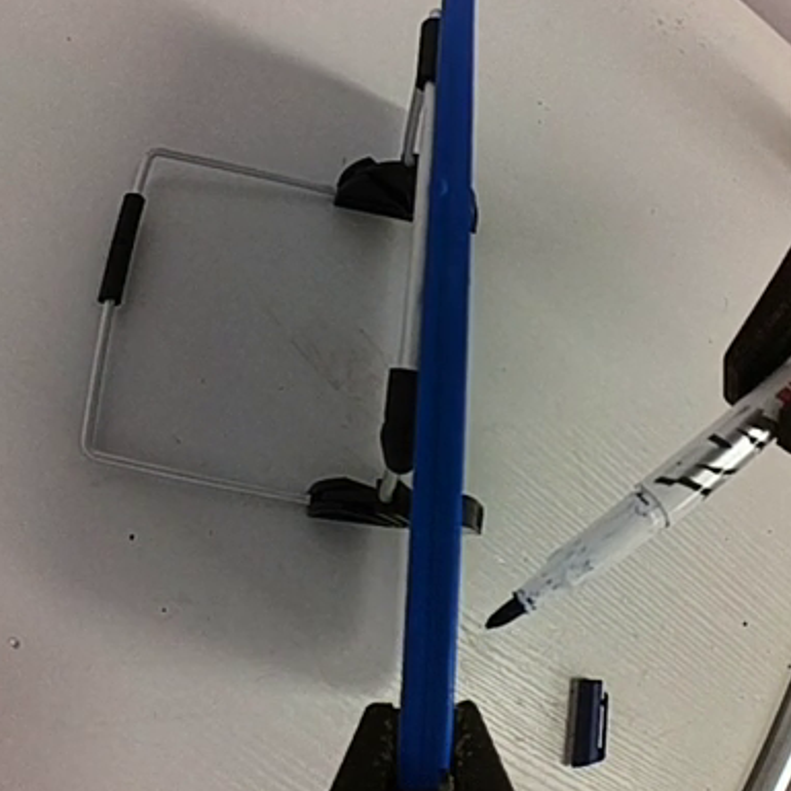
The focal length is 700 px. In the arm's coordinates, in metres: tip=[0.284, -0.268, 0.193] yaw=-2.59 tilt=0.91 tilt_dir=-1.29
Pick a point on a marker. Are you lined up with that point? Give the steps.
Marker: at (740, 434)
Where the gripper would land if it went straight down: (277, 683)
Gap right in the image ~ 0.057 m
Gap up in the image ~ 0.047 m
Image right, in the arm's axes = (cos(yaw), sin(yaw)) = (cos(-2.59), sin(-2.59)) = (-0.852, -0.524)
Image up, in the arm's axes = (-sin(yaw), cos(yaw)) = (0.524, -0.852)
Move = gap right * image right + gap up * image up = 0.057 * (-0.852, -0.524) + 0.047 * (0.524, -0.852) = (-0.024, -0.070) m
New position = tip + move = (0.284, -0.268) + (-0.024, -0.070) = (0.260, -0.338) m
Distance to move = sqrt((-0.024)**2 + (-0.070)**2) = 0.074 m
Lined up (within 0.02 m)? 0.074 >= 0.02, so no
